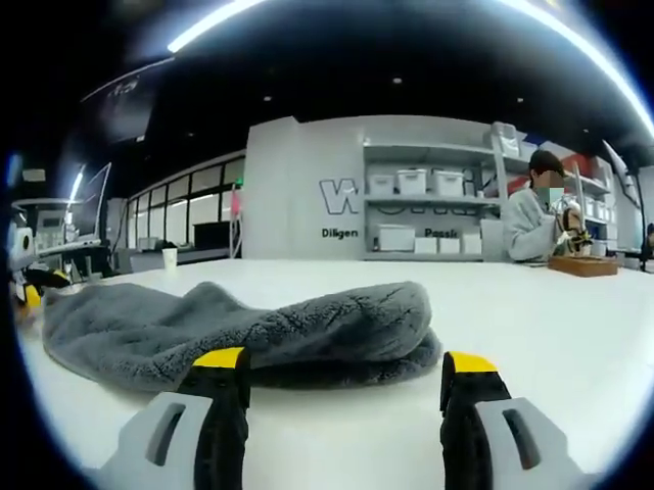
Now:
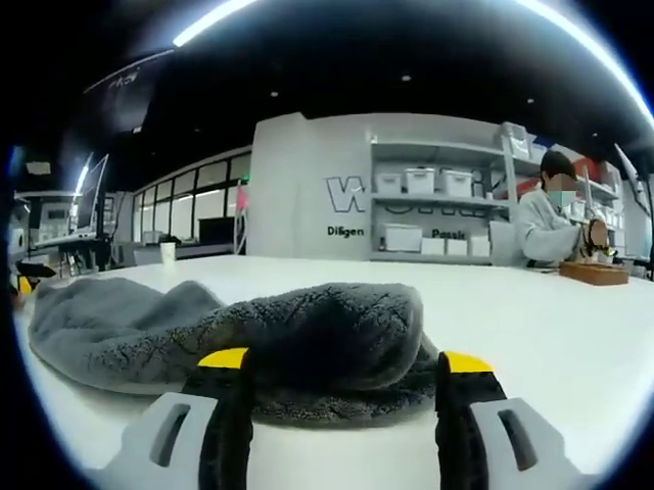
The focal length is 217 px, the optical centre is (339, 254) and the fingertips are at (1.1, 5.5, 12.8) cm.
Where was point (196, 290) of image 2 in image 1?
[213, 291]
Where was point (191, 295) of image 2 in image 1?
[208, 296]
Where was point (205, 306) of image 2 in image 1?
[224, 305]
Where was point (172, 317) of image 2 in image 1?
[193, 316]
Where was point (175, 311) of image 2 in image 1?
[192, 312]
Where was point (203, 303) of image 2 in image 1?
[222, 302]
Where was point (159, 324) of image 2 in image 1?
[182, 322]
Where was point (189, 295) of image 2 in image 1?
[206, 296]
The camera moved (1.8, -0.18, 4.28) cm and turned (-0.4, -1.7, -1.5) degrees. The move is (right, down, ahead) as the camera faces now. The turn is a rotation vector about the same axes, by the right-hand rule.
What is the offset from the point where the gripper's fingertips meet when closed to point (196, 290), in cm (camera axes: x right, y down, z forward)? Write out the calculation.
In image 1: (213, 291)
Lens distortion: too large to triangulate
Depth ≈ 24.6 cm
Right of the camera ≈ -19.5 cm
Down from the camera ≈ 4.9 cm
From the fingertips = (right, down, depth) - fingertips = (-19.5, 4.9, 24.6) - (1.1, 5.5, 12.8) = (-20.6, -0.6, 11.8) cm
Between the fingers? no
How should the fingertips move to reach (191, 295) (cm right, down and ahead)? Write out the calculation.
In image 1: (208, 296)
Lens distortion: too large to triangulate
Depth ≈ 24.0 cm
Right of the camera ≈ -20.0 cm
Down from the camera ≈ 5.6 cm
From the fingertips = (right, down, depth) - fingertips = (-20.0, 5.6, 24.0) - (1.1, 5.5, 12.8) = (-21.1, 0.1, 11.2) cm
Between the fingers? no
